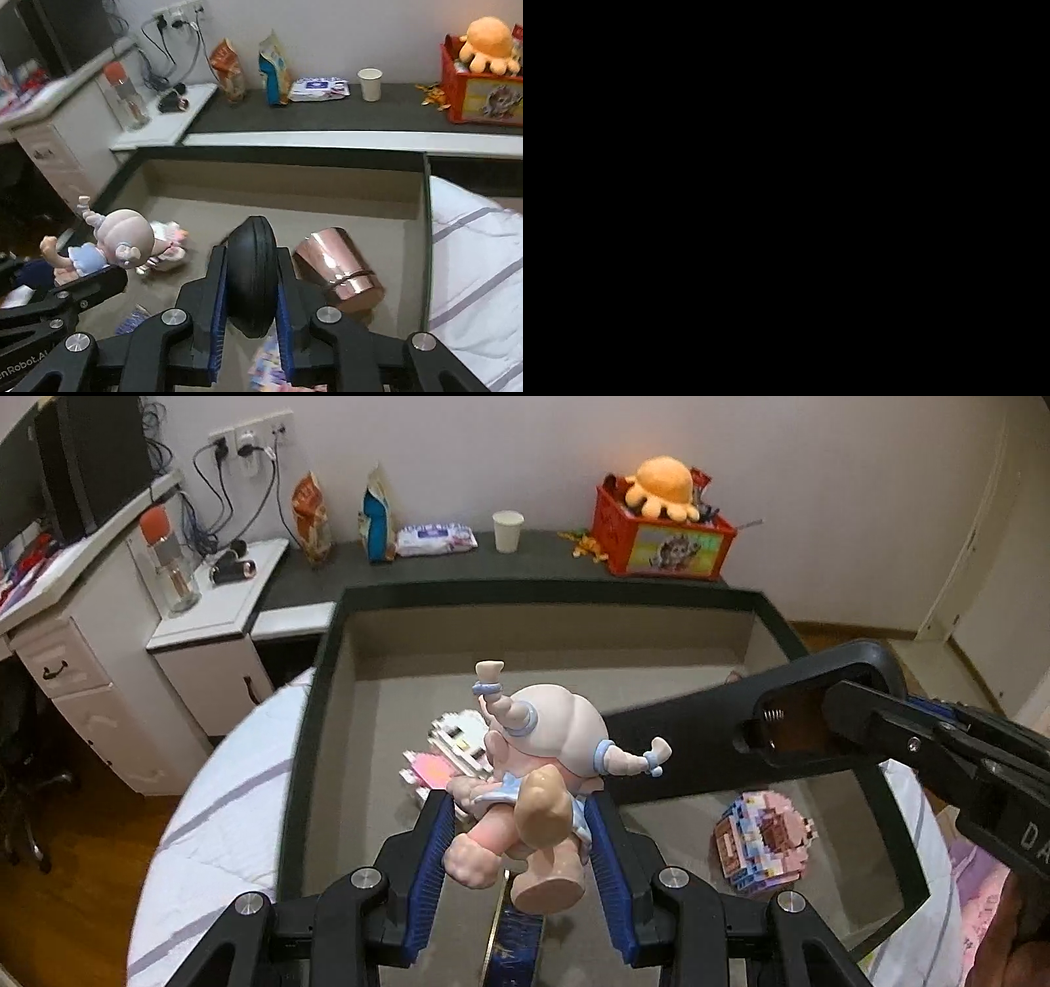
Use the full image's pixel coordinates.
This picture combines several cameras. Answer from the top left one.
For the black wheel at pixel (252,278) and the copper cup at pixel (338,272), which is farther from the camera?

The copper cup

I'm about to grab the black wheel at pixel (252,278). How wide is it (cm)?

Around 1.7 cm

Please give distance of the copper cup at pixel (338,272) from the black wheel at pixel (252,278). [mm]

Around 89 mm

